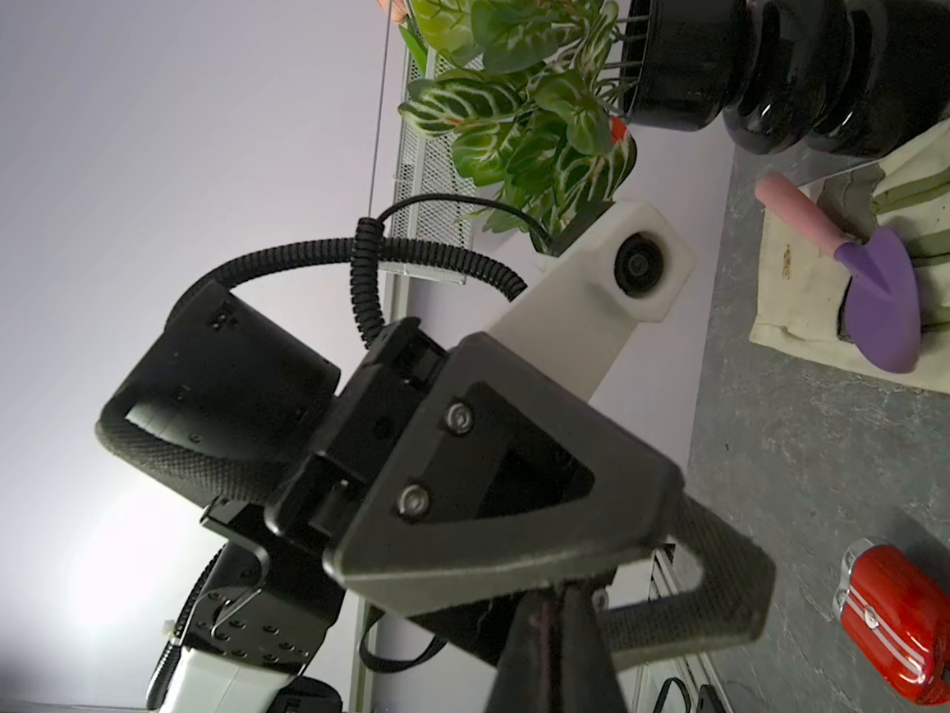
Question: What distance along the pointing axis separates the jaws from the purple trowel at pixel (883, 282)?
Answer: 252 millimeters.

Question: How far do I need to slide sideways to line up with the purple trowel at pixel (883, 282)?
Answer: Right 203 millimeters.

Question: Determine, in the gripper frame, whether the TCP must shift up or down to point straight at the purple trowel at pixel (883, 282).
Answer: Down.

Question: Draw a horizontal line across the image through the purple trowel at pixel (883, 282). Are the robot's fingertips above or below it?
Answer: Below.

